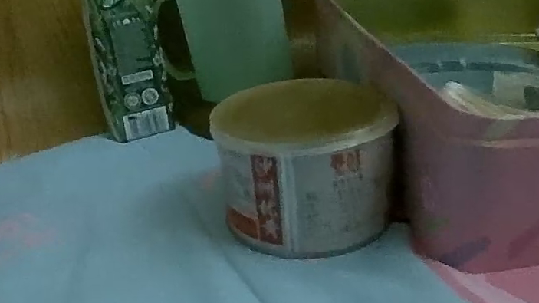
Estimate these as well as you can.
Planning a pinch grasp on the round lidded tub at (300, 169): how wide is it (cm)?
That'd be about 7.2 cm.
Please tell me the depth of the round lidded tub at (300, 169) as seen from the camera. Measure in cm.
21.5 cm from the camera.
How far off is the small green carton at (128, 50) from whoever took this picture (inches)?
14.4 in from the camera.
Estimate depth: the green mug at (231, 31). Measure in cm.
That's 38.6 cm.
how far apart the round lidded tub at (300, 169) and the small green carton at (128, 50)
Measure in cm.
Approximately 19.9 cm.
